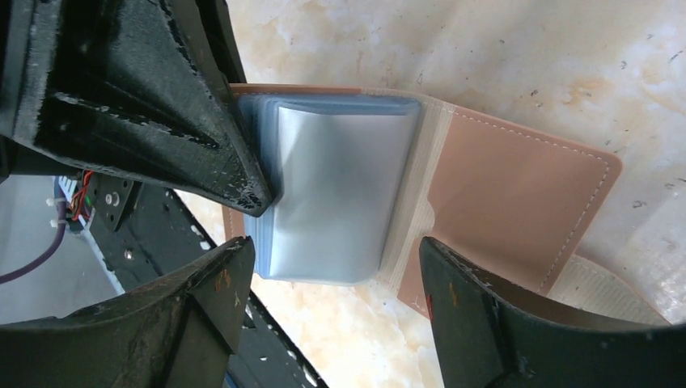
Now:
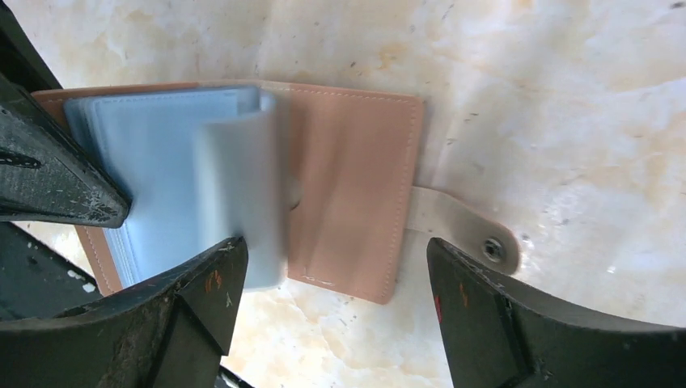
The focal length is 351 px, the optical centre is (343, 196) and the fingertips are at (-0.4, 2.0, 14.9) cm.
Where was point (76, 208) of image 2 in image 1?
[231, 191]
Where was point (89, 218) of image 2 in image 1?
[237, 203]
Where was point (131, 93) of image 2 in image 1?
[303, 94]
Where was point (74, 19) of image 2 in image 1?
[253, 1]
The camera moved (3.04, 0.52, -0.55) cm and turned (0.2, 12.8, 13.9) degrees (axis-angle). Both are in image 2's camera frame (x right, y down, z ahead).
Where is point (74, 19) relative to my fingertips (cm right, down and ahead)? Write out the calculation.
Match in image 1: (253, 1)
Lens distortion: small, but there's too little parallax to triangulate reliably
Estimated depth ≈ 22.3 cm
Right of the camera ≈ -17.4 cm
Down from the camera ≈ -11.4 cm
Offset = (right, down, depth) - fingertips = (-17.4, -11.4, 22.3) - (-0.4, 2.0, 14.9) = (-17.0, -13.4, 7.4) cm
Would the fingertips close on that exact spot? no
